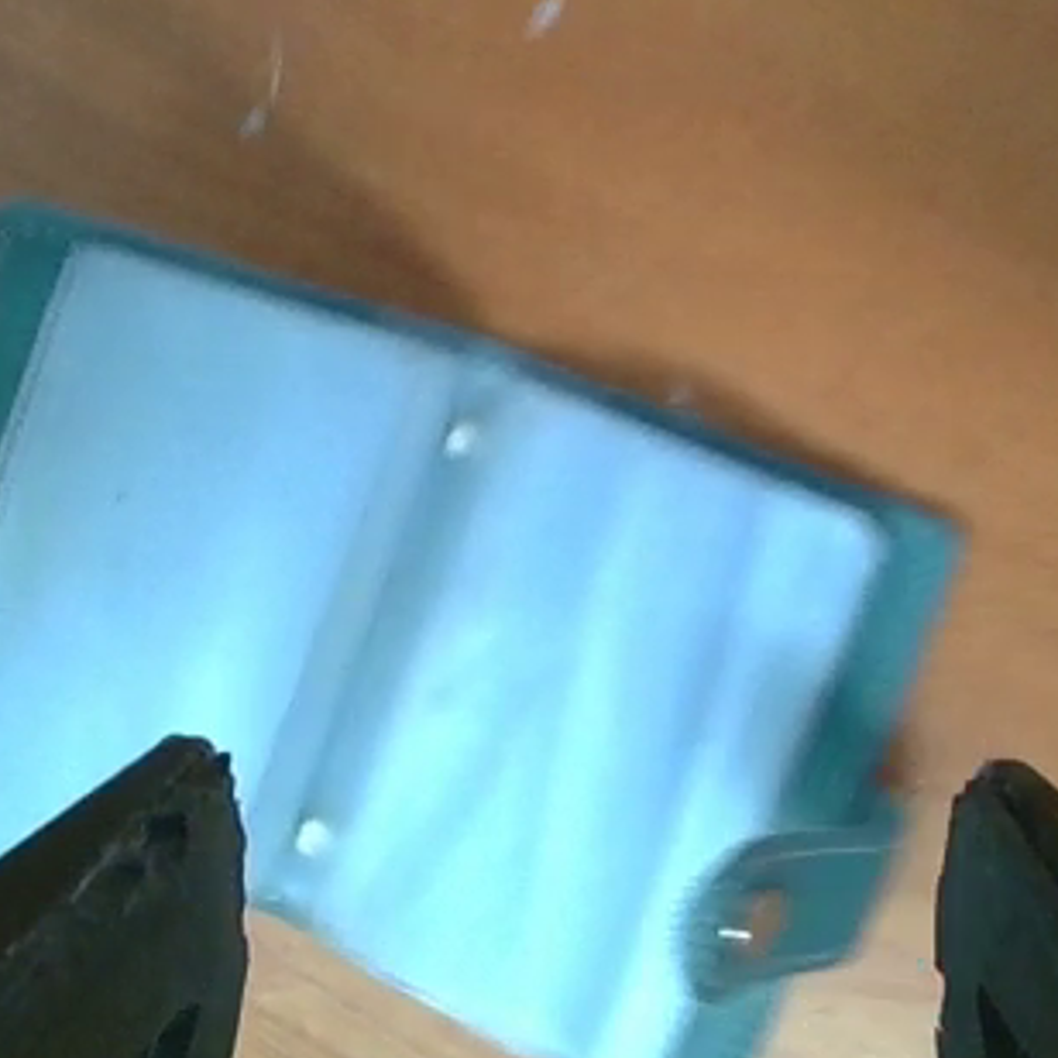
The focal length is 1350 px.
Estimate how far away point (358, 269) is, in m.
0.225
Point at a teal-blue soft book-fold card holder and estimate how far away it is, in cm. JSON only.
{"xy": [544, 661], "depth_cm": 20.3}
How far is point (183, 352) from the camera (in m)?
0.217
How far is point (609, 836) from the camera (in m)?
0.200
